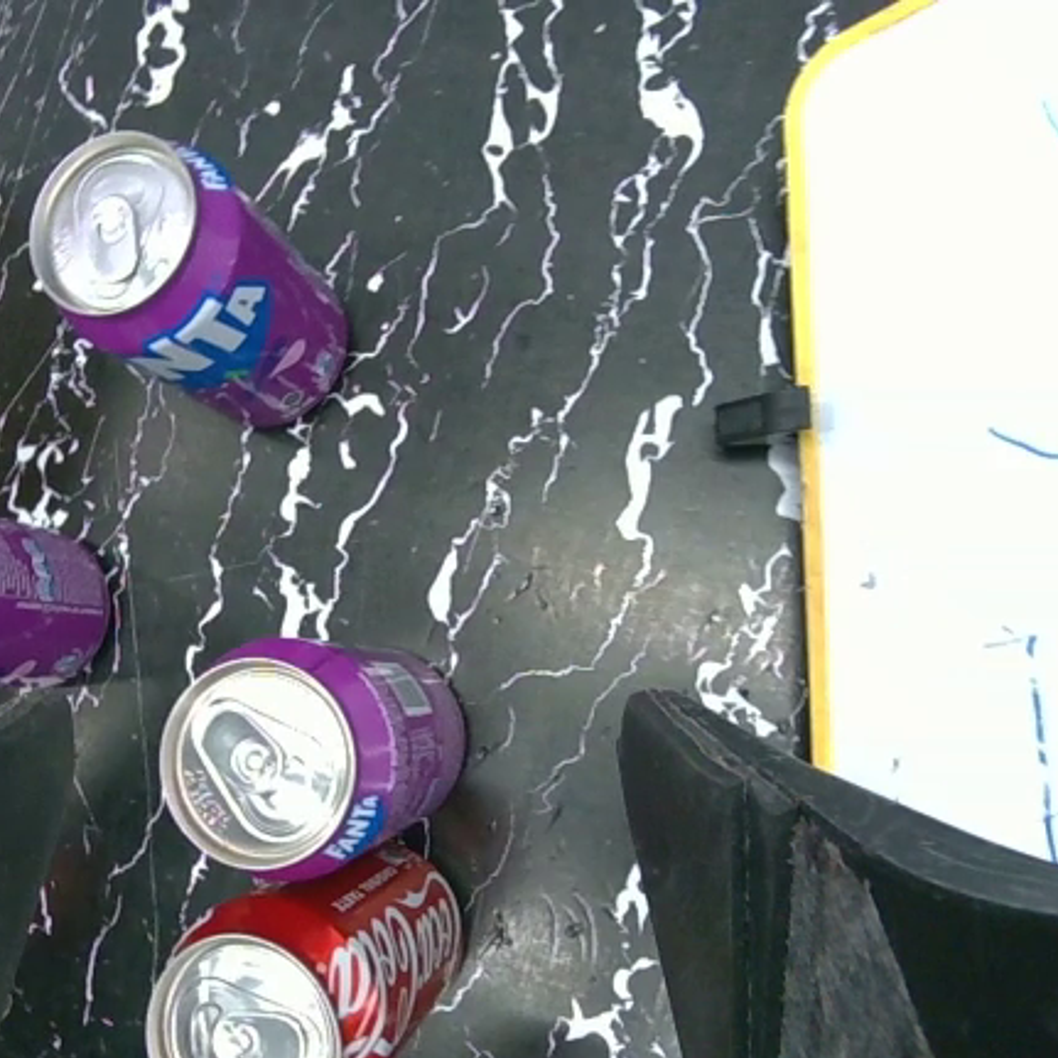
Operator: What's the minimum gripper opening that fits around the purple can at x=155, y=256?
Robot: 6.0 centimeters
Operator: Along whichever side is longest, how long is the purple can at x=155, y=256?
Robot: Probably 11.5 centimeters.
